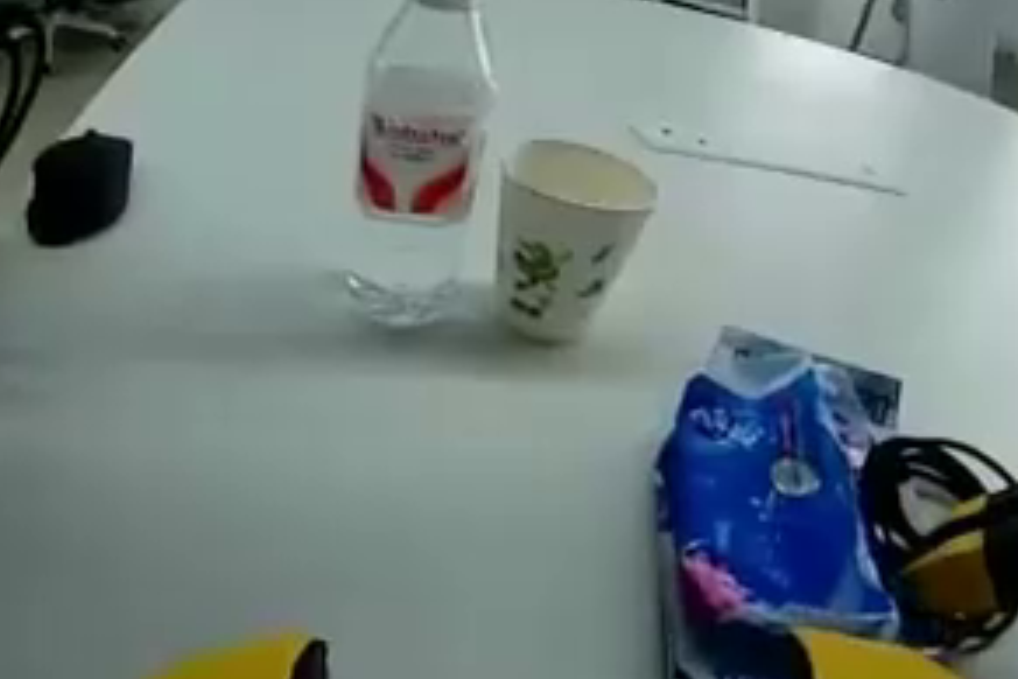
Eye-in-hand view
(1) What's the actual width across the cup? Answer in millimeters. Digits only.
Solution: 62
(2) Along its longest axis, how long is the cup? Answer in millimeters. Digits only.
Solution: 95
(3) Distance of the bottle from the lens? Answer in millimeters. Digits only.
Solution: 276
